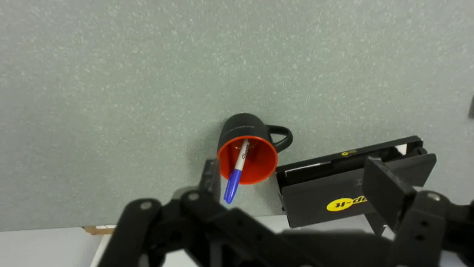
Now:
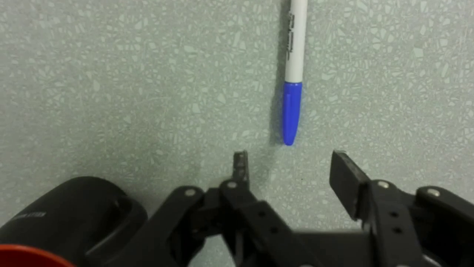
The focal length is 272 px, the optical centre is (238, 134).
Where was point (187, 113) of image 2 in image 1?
[291, 69]
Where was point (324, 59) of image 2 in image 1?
[363, 30]
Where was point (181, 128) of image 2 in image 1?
[287, 78]
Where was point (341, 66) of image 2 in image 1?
[372, 32]
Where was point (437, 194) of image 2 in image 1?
on the gripper
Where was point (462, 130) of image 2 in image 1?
[439, 56]
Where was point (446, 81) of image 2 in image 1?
[428, 31]
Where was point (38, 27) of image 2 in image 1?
[220, 36]
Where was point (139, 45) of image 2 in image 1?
[269, 37]
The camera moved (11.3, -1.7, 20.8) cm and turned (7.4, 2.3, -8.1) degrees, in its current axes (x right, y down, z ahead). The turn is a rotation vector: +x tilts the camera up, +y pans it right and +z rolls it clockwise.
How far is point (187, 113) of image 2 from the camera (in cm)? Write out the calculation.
Match in image 1: (291, 69)
Lens distortion: small
Without the rotation = (291, 69) rotated by (-7.4, -2.3, 8.1) degrees = (285, 113)
Parallax in x = 285 - 187 = 98 px
Pixels from centre = 285 - 238 = 47 px
Depth = (focal length * move right - pixels from centre * move ahead) / parallax = (272 * 11.3 - 47 * 20.8) / 98 = (3073.6 - 977.6) / 98 = 2096 / 98 = 21.4 cm
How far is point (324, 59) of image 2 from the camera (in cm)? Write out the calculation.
Match in image 1: (363, 30)
Lens distortion: small
Without the rotation = (363, 30) rotated by (-7.4, -2.3, 8.1) degrees = (356, 87)
Parallax in x = 356 - 324 = 32 px
Pixels from centre = 356 - 238 = 118 px
Depth = (focal length * move right - pixels from centre * move ahead) / parallax = (272 * 11.3 - 118 * 20.8) / 32 = (3073.6 - 2454.4) / 32 = 619.2 / 32 = 19.4 cm
